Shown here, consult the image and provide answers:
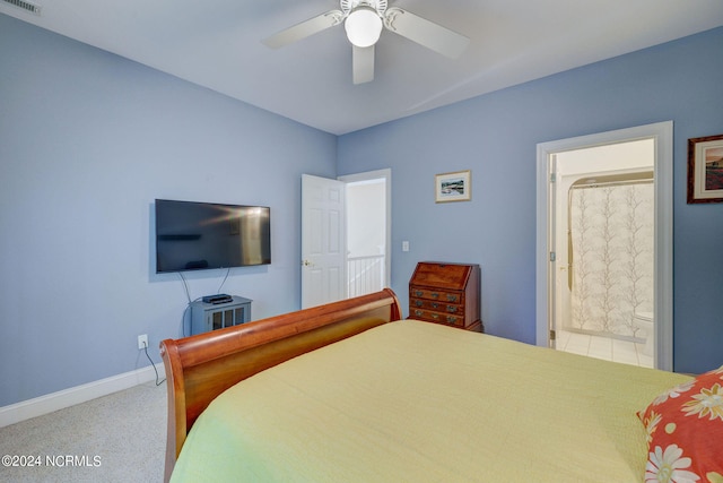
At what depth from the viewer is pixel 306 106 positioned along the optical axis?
341cm

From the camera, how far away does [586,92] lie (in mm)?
2607

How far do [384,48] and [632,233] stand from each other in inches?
141

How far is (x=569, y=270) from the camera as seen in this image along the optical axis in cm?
403

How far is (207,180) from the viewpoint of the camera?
9.95 ft

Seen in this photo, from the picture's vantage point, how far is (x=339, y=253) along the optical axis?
427 cm

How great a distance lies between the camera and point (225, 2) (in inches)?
74.4

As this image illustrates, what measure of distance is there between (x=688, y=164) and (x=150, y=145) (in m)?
4.17

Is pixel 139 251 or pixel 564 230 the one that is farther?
pixel 564 230

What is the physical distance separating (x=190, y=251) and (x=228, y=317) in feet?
2.23

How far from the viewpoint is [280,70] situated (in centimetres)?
266

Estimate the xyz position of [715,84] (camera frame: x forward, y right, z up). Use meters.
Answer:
(2.15, 2.45, 1.09)

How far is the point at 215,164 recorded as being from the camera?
3.10 meters

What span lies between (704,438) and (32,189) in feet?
11.2

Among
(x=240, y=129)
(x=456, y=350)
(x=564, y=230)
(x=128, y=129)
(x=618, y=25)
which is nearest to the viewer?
(x=456, y=350)

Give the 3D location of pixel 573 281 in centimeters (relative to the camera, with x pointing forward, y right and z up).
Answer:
(404, 275, -51)

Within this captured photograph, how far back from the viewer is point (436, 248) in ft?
11.3

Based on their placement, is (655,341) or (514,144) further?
(514,144)

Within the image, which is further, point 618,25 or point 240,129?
point 240,129

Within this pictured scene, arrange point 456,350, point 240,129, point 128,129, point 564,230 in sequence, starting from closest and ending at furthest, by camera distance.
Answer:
point 456,350, point 128,129, point 240,129, point 564,230

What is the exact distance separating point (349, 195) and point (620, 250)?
4.60 metres

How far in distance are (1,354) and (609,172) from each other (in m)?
5.77

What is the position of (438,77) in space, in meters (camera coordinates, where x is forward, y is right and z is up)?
(2.78, 0.69, 1.46)
